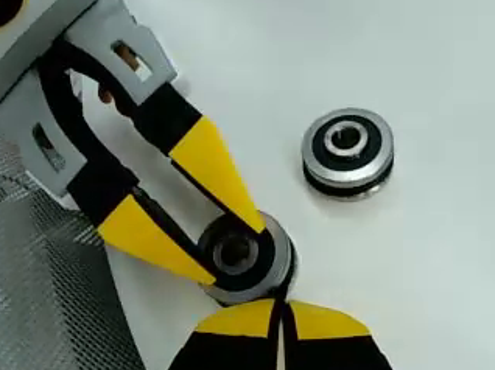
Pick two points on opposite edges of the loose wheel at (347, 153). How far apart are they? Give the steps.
Actual size ~ 4.0 cm
Edges: (302, 153), (393, 153)
Size in pixels = 393 - 302 = 91 px
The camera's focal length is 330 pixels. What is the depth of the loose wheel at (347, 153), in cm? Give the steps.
Depth = focal length * actual size / size in pixels = 330 * 4.0 / 91 = 14.5 cm
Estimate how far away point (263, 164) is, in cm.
17.2
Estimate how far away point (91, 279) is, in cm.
16.3
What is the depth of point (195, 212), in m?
0.165
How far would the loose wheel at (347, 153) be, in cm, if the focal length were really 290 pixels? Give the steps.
Depth = focal length * actual size / size in pixels = 290 * 4.0 / 91 = 12.7 cm
